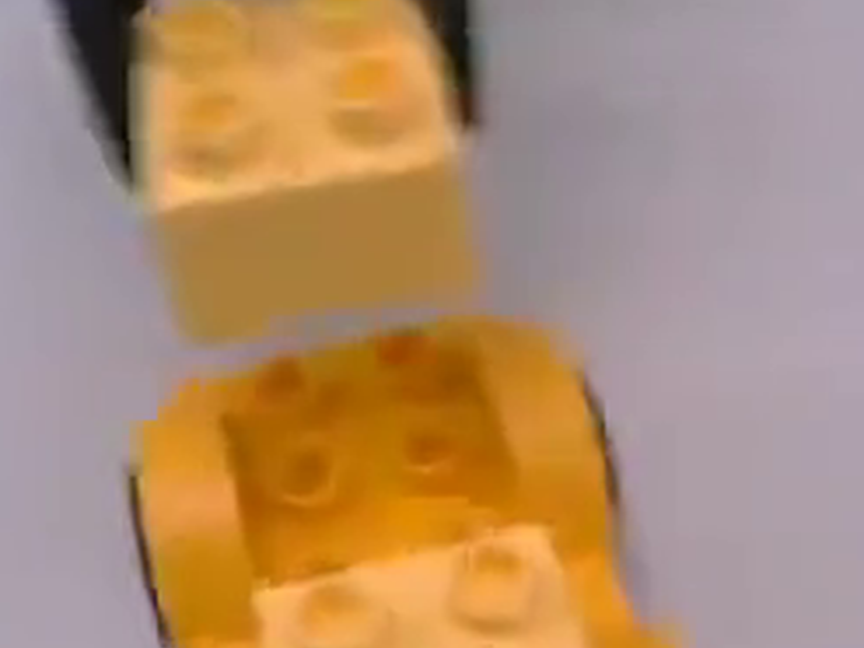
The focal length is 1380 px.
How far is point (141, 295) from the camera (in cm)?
23.1
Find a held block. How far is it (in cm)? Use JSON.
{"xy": [320, 243], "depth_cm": 14.0}
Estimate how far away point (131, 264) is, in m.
0.236
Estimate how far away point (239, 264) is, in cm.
14.0
